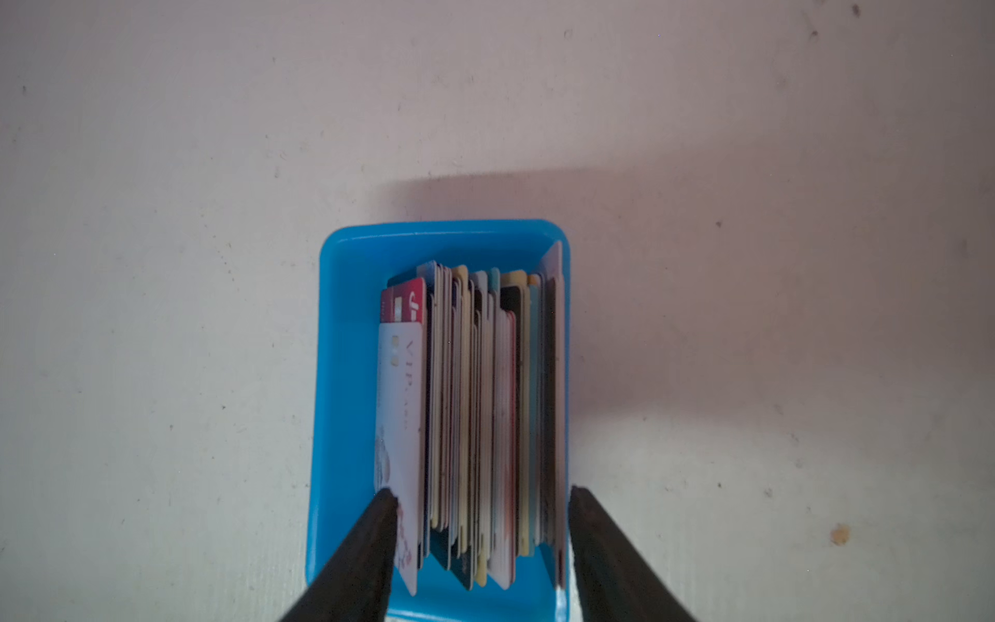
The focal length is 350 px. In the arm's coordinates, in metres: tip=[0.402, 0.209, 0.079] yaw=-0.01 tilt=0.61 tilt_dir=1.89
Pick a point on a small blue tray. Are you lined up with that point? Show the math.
Small blue tray: pixel (364, 253)
Spot straight below the gripper: (486, 480)
Offset right in the picture ≈ -0.051 m
Offset up in the picture ≈ 0.075 m
Picture right, in the arm's axes = (cos(yaw), sin(yaw)) = (cos(-0.01), sin(-0.01)) = (1.000, -0.010)
Picture up, in the arm's axes = (-sin(yaw), cos(yaw)) = (0.010, 1.000)
Move = offset right × picture right + offset up × picture up = -0.051 × (1.000, -0.010) + 0.075 × (0.010, 1.000) = (-0.050, 0.076) m
New position = tip + move = (0.402, 0.209) + (-0.050, 0.076) = (0.352, 0.285) m
Length of the move = √((-0.050)² + 0.076²) = 0.091 m
Lined up (within 0.02 m)? 0.091 ≥ 0.02, so no
